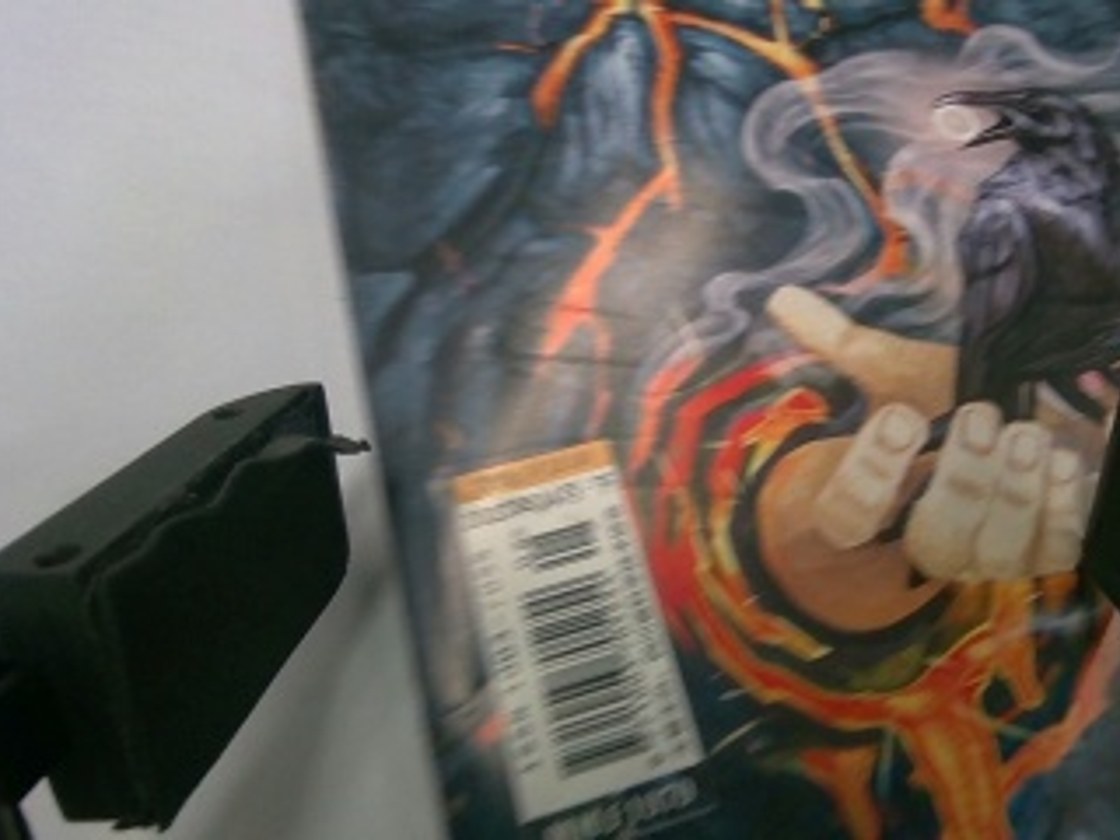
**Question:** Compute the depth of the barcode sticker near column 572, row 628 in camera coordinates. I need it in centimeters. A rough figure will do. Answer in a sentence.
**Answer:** The camera sees the barcode sticker near column 572, row 628 at a depth of 9 centimeters.

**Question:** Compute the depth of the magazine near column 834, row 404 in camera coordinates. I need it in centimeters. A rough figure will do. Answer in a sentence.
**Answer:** The camera sees the magazine near column 834, row 404 at a depth of 10 centimeters.

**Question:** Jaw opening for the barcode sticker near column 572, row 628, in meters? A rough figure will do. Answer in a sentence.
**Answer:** The barcode sticker near column 572, row 628 has a width of 0.02 meters.

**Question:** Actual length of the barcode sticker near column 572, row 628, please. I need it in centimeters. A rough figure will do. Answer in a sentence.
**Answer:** From one end to the other, the barcode sticker near column 572, row 628 is roughly 4 centimeters.

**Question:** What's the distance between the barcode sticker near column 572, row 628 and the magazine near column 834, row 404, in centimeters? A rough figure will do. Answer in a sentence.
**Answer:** The straight-line distance between the barcode sticker near column 572, row 628 and the magazine near column 834, row 404 is 4 centimeters.

